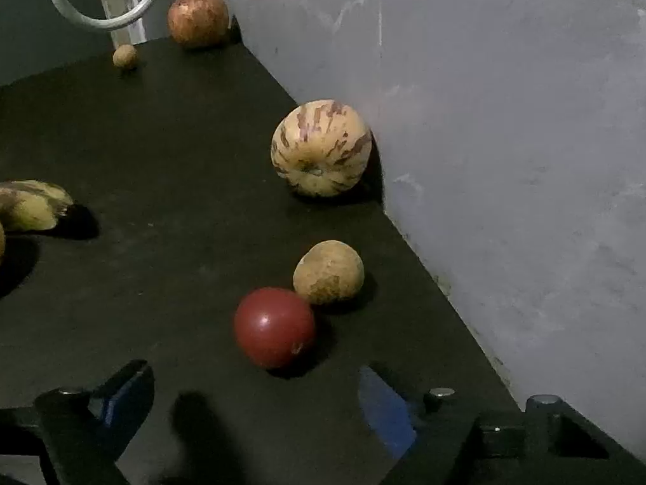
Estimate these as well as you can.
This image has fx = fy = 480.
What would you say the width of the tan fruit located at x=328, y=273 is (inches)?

Roughly 1.2 inches

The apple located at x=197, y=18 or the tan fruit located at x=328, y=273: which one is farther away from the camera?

The apple

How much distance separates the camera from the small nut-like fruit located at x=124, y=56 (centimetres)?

Roughly 43.8 centimetres

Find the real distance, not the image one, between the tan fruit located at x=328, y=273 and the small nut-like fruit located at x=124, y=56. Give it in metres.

Roughly 0.359 metres

